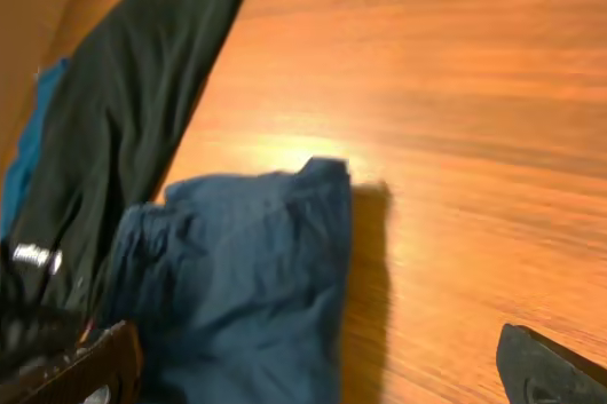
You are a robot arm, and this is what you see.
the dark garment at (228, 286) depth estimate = 268 millimetres
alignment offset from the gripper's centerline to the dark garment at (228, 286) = 72 millimetres left, then 94 millimetres down
